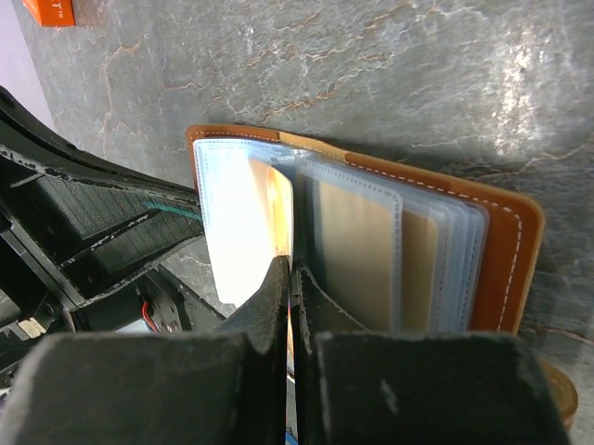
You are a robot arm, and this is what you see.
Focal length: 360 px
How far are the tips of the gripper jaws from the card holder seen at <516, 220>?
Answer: Roughly 87 mm.
